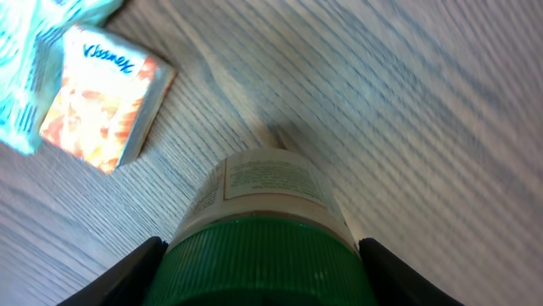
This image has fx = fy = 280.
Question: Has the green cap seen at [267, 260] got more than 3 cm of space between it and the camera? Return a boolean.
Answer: True

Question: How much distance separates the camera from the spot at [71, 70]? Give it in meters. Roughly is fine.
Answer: Roughly 0.15 m

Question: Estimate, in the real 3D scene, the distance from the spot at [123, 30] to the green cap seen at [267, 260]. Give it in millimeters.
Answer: Roughly 174 mm

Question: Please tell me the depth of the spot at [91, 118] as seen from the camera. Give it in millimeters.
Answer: Roughly 156 mm

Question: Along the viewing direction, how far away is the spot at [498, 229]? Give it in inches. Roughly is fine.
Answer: Roughly 8 in

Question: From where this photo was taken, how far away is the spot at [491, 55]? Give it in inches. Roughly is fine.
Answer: Roughly 7 in

